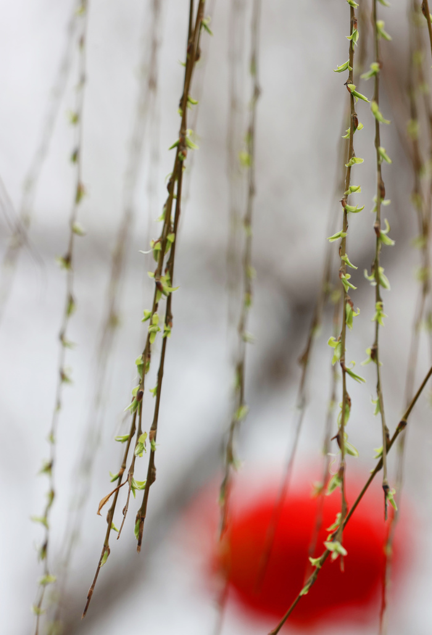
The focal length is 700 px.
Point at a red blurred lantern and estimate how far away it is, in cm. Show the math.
Position in the image: (296, 547)
Opposite edges: (212, 535), (401, 564)
Span in the image = sqrt((401 - 212)^2 + (564 - 535)^2) = 191 px
True span ≈ 40.0 cm
Depth = focal length * true span / span in the image = 700 * 40.0 / 191 = 146.6 cm
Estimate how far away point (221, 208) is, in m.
1.733
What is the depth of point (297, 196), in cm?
170.3
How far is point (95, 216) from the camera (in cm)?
165.7
